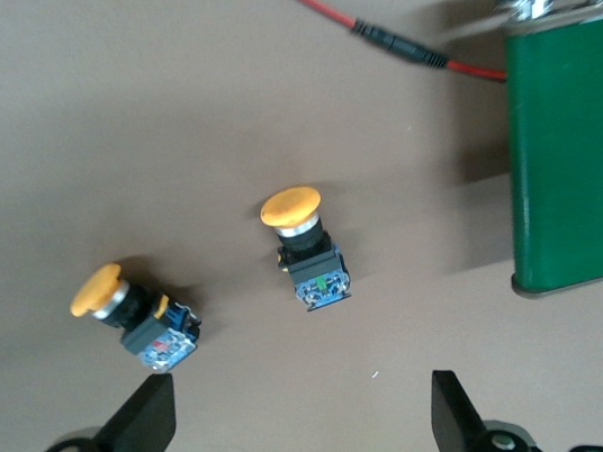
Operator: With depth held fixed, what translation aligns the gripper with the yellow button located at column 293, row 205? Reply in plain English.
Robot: 0.015 meters to the left and 0.060 meters up, roughly.
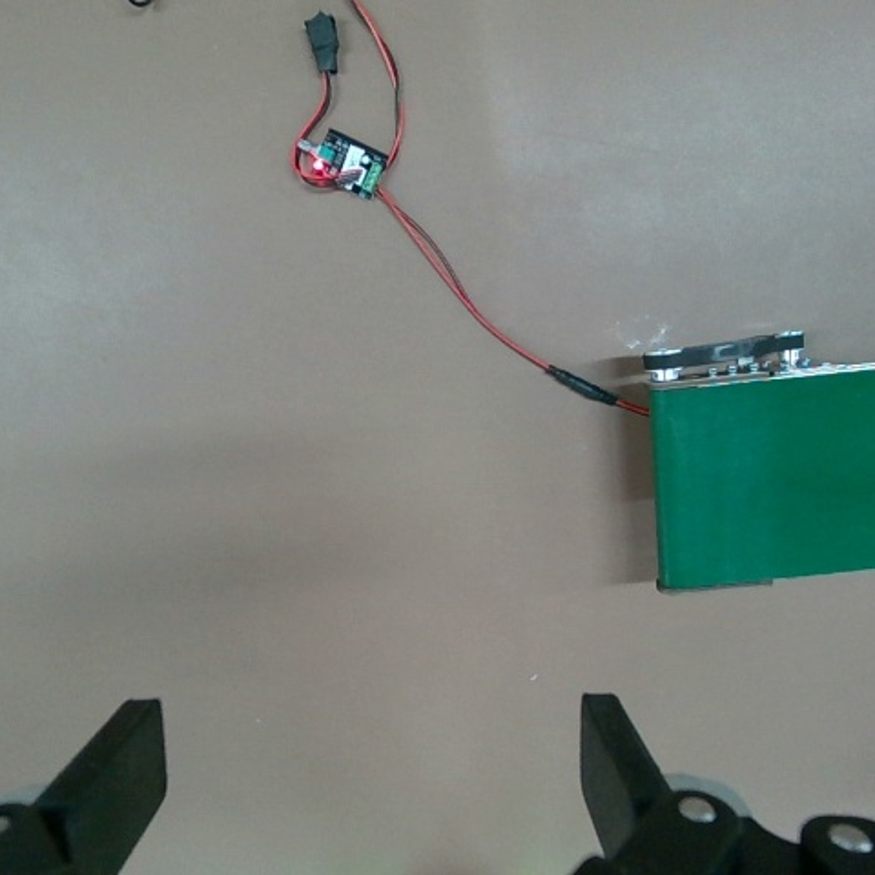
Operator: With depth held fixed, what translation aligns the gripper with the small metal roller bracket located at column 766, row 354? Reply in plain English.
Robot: 0.259 meters to the right and 0.098 meters up, roughly.
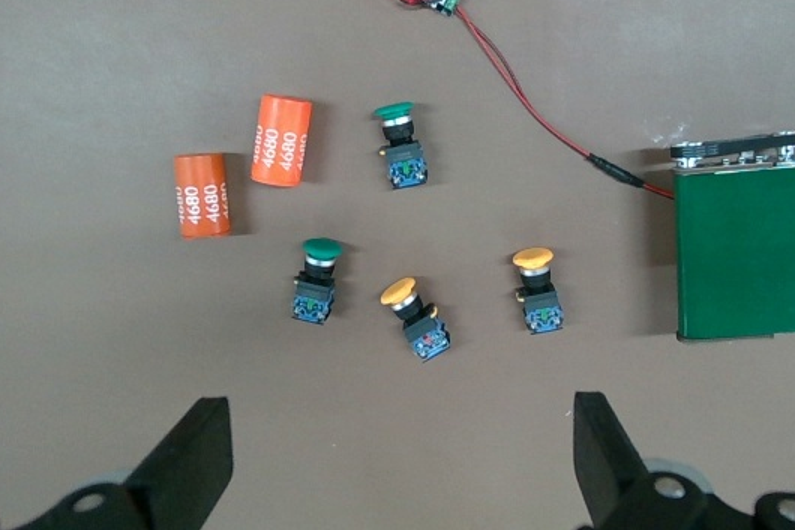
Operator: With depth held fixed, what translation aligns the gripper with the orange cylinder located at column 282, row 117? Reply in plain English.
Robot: 0.136 meters to the left and 0.094 meters up, roughly.
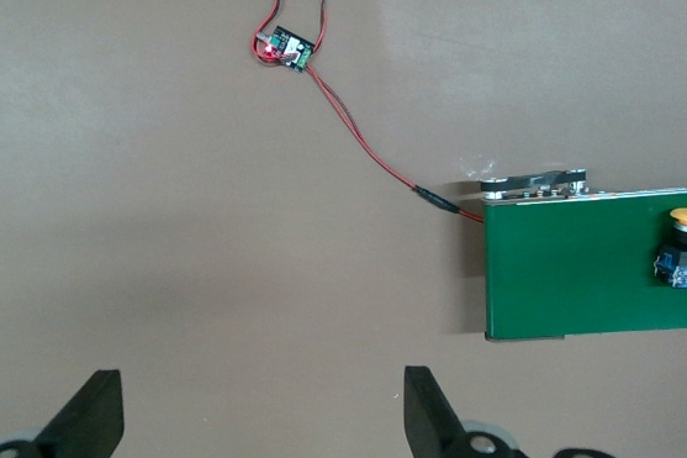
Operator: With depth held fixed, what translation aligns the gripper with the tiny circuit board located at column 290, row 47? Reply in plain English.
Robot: 0.003 meters to the right and 0.199 meters up, roughly.
